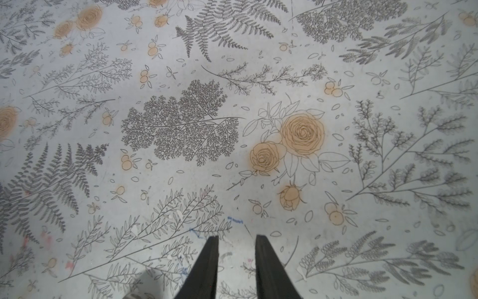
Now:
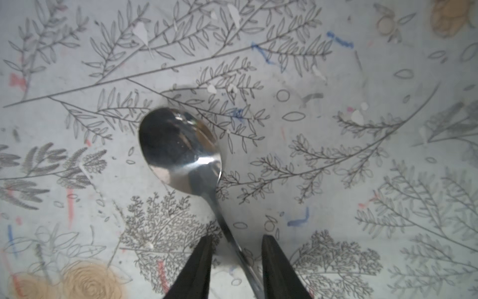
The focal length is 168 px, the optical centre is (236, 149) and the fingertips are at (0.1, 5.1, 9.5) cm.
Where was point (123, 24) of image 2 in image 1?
[126, 227]
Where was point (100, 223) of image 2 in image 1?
out of view
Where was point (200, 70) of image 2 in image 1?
[163, 247]
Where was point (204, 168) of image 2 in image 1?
out of view
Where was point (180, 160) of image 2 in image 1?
out of view
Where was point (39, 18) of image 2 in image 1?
[88, 229]
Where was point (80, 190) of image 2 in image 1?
out of view
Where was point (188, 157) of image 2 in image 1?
out of view
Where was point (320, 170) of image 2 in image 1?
out of view
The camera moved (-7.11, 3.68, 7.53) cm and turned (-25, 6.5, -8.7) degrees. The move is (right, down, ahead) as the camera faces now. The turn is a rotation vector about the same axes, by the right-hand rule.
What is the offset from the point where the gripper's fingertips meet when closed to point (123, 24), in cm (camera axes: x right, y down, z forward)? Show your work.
Same point in image 1: (126, 227)
Lens distortion: small, but non-square pixels can throw off triangulation
Estimated depth ≈ 8.0 cm
Right of the camera ≈ -5.4 cm
Down from the camera ≈ -5.6 cm
Offset = (right, down, depth) - fingertips = (-5.4, -5.6, 8.0) - (0.1, 5.1, 9.5) = (-5.5, -10.7, -1.5) cm
Between the fingers? no
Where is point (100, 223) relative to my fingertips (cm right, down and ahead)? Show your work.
Same point in image 1: out of view, so can't triangulate
Estimated depth ≈ 9.7 cm
Right of the camera ≈ -7.9 cm
Down from the camera ≈ 4.0 cm
Offset = (right, down, depth) - fingertips = (-7.9, 4.0, 9.7) - (0.1, 5.1, 9.5) = (-8.0, -1.1, 0.2) cm
Between the fingers? no
